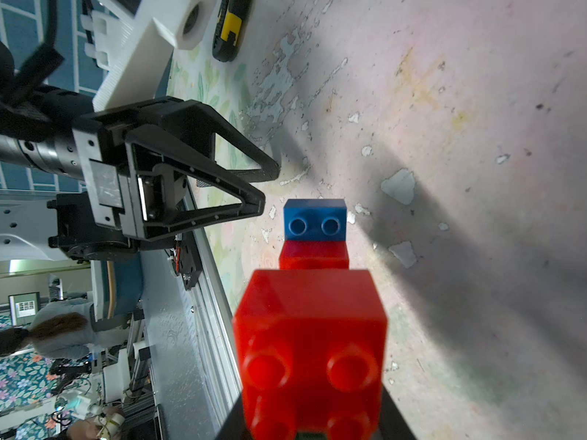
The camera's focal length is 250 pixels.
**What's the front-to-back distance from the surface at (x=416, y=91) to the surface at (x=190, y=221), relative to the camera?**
35 mm

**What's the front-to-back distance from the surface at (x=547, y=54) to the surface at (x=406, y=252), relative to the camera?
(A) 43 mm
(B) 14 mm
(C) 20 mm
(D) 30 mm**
(A)

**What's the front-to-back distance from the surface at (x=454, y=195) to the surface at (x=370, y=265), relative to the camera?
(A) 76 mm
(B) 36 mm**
(B)

